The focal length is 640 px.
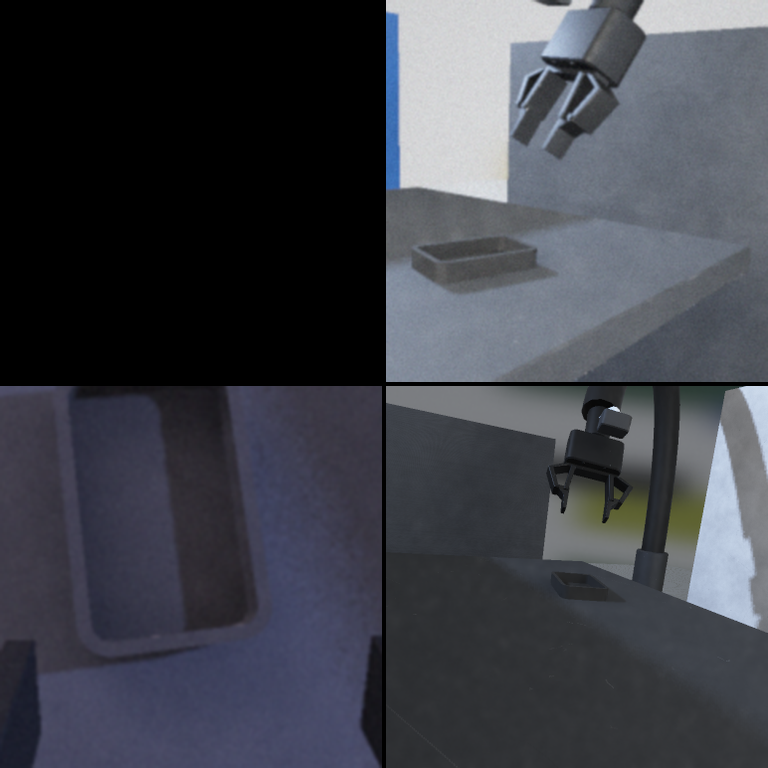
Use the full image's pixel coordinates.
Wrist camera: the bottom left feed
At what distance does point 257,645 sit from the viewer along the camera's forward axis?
23.7cm

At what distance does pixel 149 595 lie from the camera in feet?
0.749

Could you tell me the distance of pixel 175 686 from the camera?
0.755 feet

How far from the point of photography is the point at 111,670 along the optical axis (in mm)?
227
